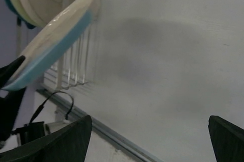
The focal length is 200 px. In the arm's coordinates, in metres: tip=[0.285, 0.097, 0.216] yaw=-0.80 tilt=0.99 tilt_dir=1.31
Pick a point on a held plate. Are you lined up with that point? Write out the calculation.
Held plate: pixel (54, 38)
Spot straight below the gripper: (233, 98)
Error right in the picture: about -0.175 m
Error up in the picture: about 0.087 m
Picture right, in the arm's axes = (cos(yaw), sin(yaw)) = (cos(-0.80), sin(-0.80)) = (0.697, -0.717)
Picture up, in the arm's axes = (-sin(yaw), cos(yaw)) = (0.717, 0.697)
Move = error right * picture right + error up * picture up = -0.175 * (0.697, -0.717) + 0.087 * (0.717, 0.697) = (-0.060, 0.186) m
New position = tip + move = (0.285, 0.097) + (-0.060, 0.186) = (0.225, 0.283) m
Length of the move = sqrt((-0.060)^2 + 0.186^2) = 0.195 m
Lined up (within 0.02 m)? 0.195 >= 0.02, so no
